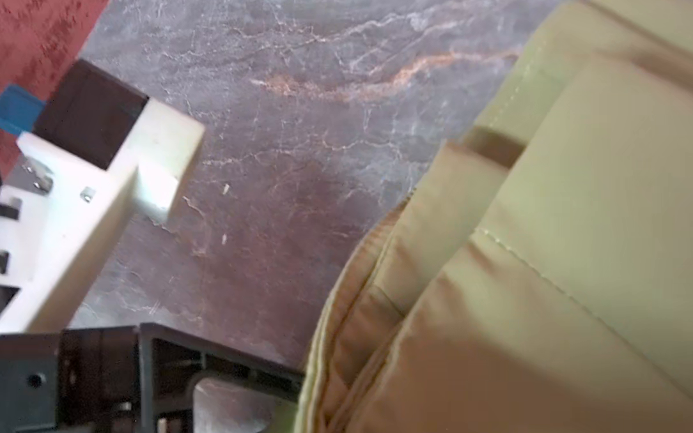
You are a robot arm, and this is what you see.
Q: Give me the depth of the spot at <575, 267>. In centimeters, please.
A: About 12.4 cm.
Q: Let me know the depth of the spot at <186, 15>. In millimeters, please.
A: About 325 mm.
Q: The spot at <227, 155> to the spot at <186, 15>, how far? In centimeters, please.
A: About 13.0 cm.
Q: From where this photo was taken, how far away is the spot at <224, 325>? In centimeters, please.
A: About 21.8 cm.
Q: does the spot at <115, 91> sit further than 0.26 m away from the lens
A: No.
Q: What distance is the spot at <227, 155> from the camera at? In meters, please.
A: About 0.260 m.
